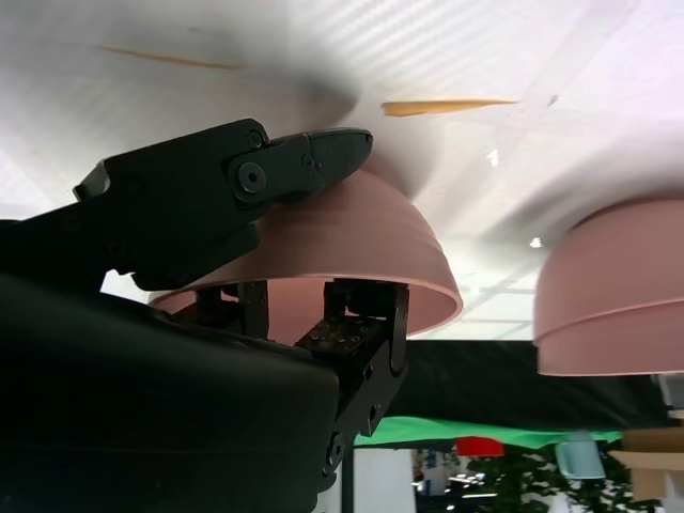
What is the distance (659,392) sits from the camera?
895 millimetres

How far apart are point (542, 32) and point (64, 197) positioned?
0.197 meters

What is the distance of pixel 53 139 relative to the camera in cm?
15.0

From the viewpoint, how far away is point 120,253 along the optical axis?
0.239 feet

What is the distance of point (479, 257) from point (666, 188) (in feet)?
0.350

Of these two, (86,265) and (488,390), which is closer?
(86,265)

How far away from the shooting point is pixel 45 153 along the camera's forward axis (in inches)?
6.15

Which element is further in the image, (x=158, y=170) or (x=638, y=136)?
(x=638, y=136)

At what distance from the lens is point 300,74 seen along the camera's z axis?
0.130 m

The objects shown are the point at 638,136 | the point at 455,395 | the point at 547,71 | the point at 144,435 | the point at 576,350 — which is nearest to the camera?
the point at 144,435

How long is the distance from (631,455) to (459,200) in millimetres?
2080

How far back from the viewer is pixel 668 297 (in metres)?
0.166

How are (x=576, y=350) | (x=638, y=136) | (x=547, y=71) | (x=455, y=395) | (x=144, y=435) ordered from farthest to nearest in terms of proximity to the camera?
(x=455, y=395) > (x=576, y=350) > (x=638, y=136) > (x=547, y=71) > (x=144, y=435)

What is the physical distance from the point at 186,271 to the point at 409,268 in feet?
0.221

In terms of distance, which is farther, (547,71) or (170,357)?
(547,71)

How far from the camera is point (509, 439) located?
891 mm

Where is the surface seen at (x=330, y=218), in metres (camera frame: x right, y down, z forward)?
(-0.004, -0.012, 0.126)

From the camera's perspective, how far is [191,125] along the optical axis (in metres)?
0.149

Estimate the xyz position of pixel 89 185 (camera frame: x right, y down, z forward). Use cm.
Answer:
(-4.7, -1.4, 7.7)

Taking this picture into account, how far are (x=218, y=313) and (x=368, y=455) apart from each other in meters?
1.789

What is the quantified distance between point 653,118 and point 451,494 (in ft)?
17.469

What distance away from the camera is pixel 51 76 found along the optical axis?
0.409ft

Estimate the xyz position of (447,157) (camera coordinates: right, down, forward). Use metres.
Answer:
(0.042, -0.042, 0.175)
